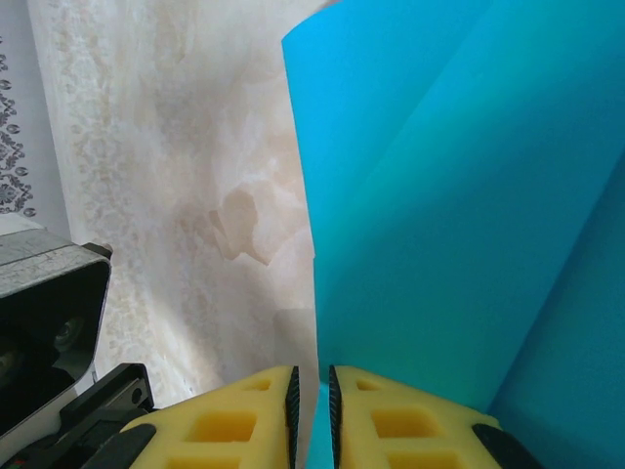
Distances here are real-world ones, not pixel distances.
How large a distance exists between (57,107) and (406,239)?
520mm

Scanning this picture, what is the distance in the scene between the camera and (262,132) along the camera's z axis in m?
0.122

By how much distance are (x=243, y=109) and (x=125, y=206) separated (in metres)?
0.184

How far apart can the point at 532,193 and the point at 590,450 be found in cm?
4.2

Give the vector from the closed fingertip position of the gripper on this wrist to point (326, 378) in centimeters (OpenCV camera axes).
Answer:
(0.3, 0.5, 1.7)

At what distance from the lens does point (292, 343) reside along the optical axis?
12.9 centimetres

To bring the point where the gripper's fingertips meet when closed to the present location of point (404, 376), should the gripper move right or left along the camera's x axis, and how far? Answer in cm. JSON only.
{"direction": "right", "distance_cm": 2.0}

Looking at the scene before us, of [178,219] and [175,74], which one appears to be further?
[178,219]

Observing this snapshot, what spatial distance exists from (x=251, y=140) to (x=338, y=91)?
0.048 m

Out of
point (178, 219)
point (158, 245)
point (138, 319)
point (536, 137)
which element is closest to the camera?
point (536, 137)

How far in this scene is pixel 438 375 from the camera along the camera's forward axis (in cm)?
7.8

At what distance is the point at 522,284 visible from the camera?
0.064 m

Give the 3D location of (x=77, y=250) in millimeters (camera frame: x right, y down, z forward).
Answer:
(-62, 3, 101)

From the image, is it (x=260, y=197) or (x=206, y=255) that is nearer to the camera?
(x=260, y=197)

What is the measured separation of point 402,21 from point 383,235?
0.043 metres

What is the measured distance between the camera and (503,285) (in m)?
0.066

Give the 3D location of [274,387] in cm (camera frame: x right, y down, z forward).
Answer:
(-0.8, 3.0, 7.7)

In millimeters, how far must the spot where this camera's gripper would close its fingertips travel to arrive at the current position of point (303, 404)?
43

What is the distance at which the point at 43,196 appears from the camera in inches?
22.19

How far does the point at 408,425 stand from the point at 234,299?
0.101 metres

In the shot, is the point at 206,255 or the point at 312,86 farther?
the point at 206,255

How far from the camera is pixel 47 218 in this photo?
56.9 centimetres

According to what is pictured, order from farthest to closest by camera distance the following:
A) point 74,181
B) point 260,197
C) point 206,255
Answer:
point 74,181 → point 206,255 → point 260,197

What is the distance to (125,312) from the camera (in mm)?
340

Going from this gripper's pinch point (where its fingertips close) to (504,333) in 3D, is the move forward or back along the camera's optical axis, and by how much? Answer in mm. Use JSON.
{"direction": "back", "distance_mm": 26}

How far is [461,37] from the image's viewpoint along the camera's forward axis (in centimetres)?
6.6

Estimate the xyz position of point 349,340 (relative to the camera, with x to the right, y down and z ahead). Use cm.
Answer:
(0.9, 2.6, 9.8)
